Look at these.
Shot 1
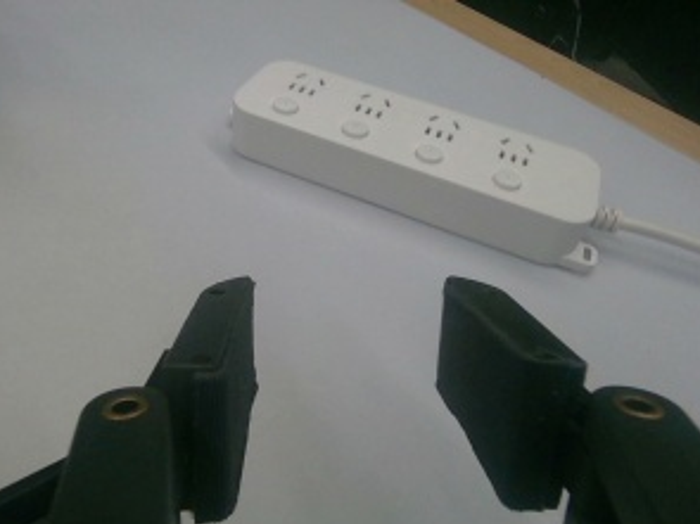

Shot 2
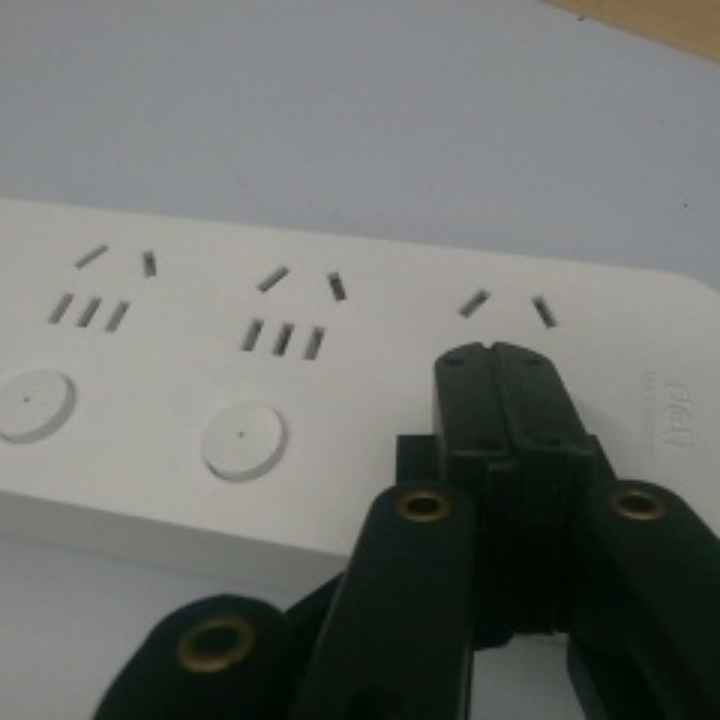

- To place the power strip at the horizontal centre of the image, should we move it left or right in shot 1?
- left
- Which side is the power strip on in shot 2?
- left
